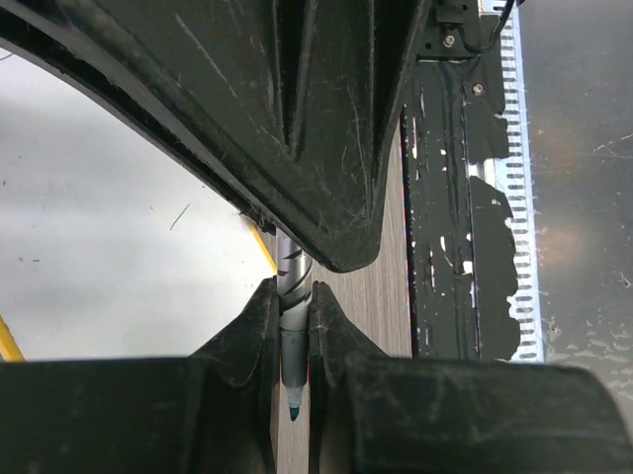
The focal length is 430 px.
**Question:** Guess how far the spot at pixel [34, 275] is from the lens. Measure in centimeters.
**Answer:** 20.6 cm or so.

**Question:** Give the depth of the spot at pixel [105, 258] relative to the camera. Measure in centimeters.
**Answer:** The spot at pixel [105, 258] sits about 24.1 cm away.

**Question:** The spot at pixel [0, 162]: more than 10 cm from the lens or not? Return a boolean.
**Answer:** true

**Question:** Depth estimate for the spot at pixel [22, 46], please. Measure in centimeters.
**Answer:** 7.5 cm.

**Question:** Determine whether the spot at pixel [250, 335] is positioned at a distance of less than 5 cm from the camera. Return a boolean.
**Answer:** false

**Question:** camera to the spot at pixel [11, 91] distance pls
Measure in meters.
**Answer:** Estimated at 0.234 m.

